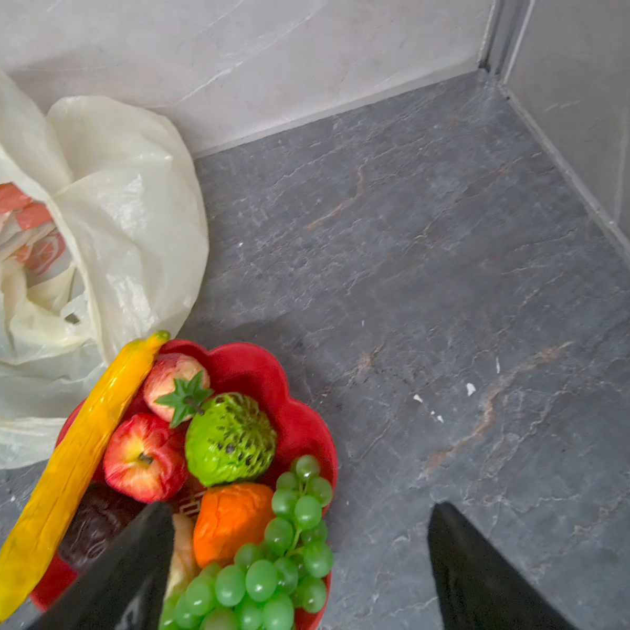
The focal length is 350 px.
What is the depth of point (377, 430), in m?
0.32
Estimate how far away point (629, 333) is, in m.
0.32
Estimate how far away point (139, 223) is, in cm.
34.5
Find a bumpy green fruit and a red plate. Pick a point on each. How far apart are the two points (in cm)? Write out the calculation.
Bumpy green fruit: at (231, 442), depth ≈ 26.8 cm
Red plate: at (245, 370), depth ≈ 32.8 cm
Gap in the image plane ≈ 4.2 cm
Depth gap = 32.8 − 26.8 = 6.0 cm
Straight-line distance = √(gap in the image plane² + depth gap²) = √(4.2² + 6.0²) = 7.3 cm
